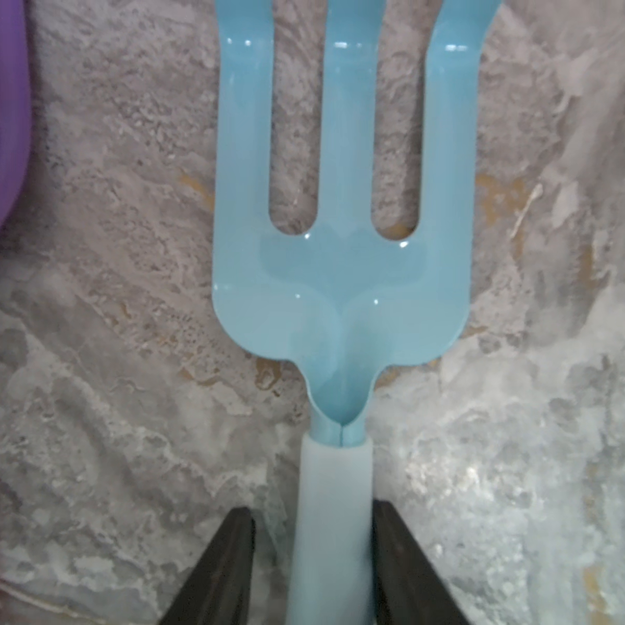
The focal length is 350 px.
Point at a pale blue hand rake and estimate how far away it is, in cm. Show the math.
Position in the image: (348, 302)
Opposite edges: (215, 310), (467, 313)
Size in pixels = √((467 - 215)² + (313 - 310)²) = 252 px
Real size ≈ 6.4 cm
Depth = focal length · real size / size in pixels = 350 · 6.4 / 252 = 8.9 cm
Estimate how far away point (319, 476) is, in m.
0.08
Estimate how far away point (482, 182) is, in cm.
9.2
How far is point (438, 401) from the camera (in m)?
0.10
